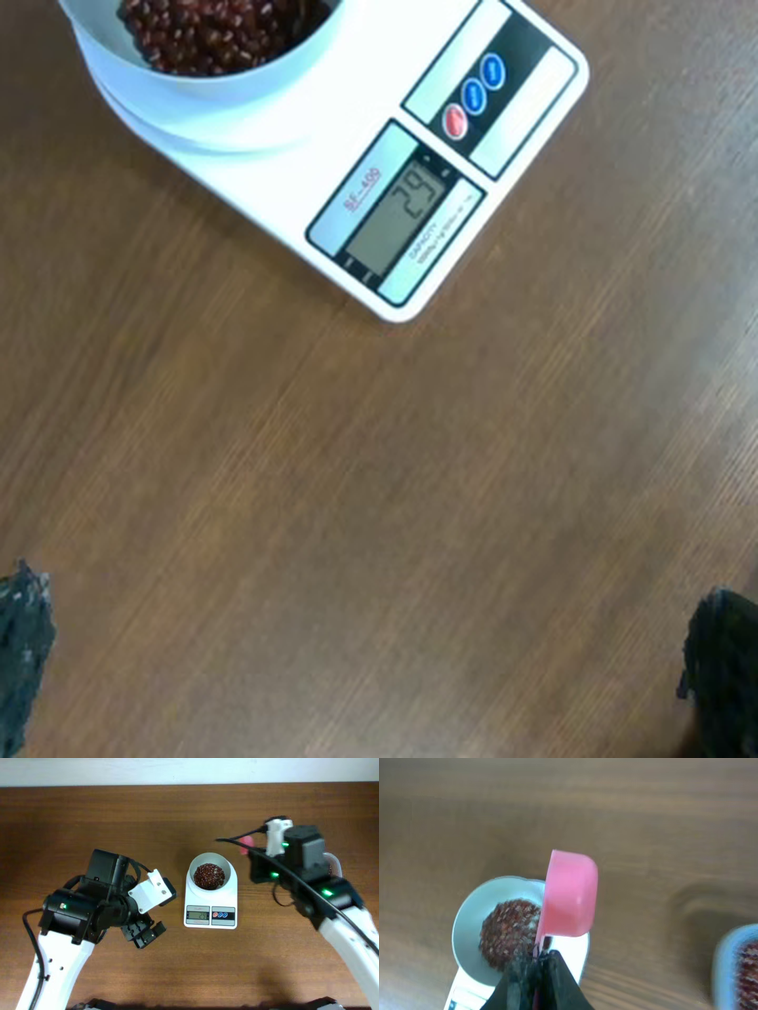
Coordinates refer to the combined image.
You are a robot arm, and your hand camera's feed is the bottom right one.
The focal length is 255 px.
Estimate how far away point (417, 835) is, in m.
0.491
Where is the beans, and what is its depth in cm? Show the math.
Location: (509, 934)
Endpoints: (498, 970), (518, 898)
Span in pixels = sqrt((518 - 498)^2 + (970 - 898)^2) = 75 px
True span: about 8.8 cm
Depth = focal length * true span / span in pixels = 255 * 8.8 / 75 = 29.9 cm
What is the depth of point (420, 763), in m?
0.586
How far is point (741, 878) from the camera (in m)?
0.315
